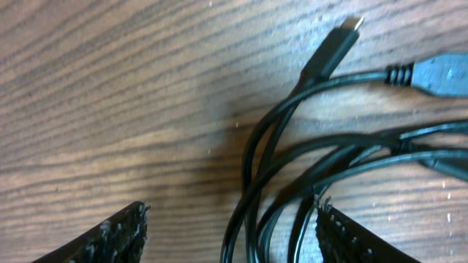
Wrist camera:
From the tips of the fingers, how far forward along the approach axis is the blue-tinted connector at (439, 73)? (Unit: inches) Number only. 1.1
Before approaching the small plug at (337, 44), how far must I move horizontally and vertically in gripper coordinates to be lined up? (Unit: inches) 1.8 right, 2.4 up
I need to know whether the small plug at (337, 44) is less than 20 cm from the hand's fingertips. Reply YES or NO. YES
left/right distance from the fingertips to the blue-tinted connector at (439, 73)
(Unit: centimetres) 8.6 right
